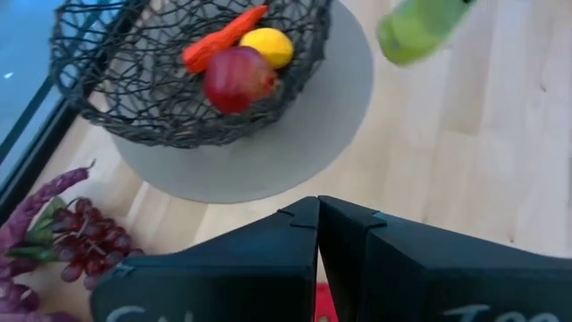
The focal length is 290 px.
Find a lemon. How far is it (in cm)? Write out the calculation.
Pixel: (266, 45)
Endpoints: (250, 31), (290, 59)
Apparent span = sqrt((290 - 250)^2 + (59 - 31)^2) = 49 px
Real span: about 6.2 cm
Depth = focal length * real span / apparent span = 290 * 6.2 / 49 = 36.7 cm
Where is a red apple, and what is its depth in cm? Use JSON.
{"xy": [238, 80], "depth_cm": 31.4}
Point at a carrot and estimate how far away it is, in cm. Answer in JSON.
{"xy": [223, 38], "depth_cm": 39.6}
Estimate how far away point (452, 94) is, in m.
0.370
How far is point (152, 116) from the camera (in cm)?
39.0
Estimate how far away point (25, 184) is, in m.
0.381
